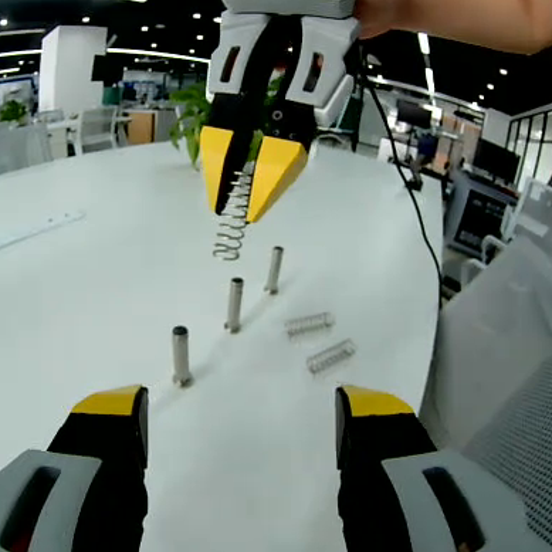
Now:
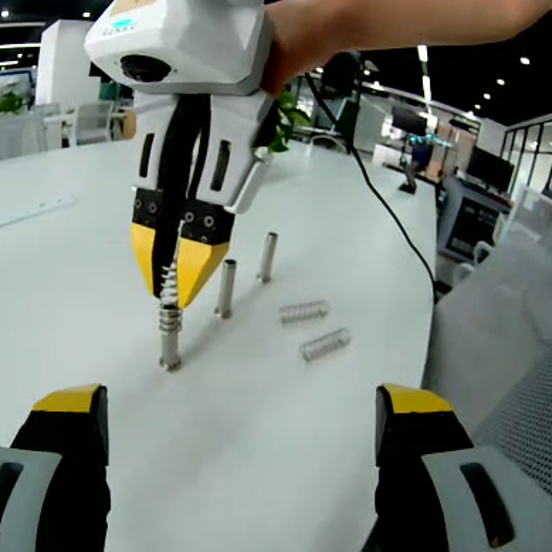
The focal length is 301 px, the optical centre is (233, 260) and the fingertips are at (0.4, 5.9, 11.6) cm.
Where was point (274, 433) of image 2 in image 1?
[281, 445]
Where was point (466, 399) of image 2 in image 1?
[465, 410]
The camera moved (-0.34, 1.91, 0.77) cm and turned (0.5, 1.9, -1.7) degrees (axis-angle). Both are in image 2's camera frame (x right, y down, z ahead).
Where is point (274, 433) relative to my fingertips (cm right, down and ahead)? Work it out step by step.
In image 1: (281, 445)
Lens distortion: too large to triangulate
Depth: about 18.1 cm
Right of the camera: about 2.8 cm
Down from the camera: about 11.9 cm
Offset = (right, down, depth) - fingertips = (2.8, 11.9, 18.1) - (0.4, 5.9, 11.6) = (2.4, 6.0, 6.5) cm
If I closed now, would that point be between the fingertips? no
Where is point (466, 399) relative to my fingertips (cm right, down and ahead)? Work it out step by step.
In image 1: (465, 410)
Lens distortion: too large to triangulate
Depth: about 18.8 cm
Right of the camera: about 21.0 cm
Down from the camera: about 12.5 cm
Offset = (right, down, depth) - fingertips = (21.0, 12.5, 18.8) - (0.4, 5.9, 11.6) = (20.6, 6.6, 7.2) cm
If I closed now, would that point be between the fingertips? no
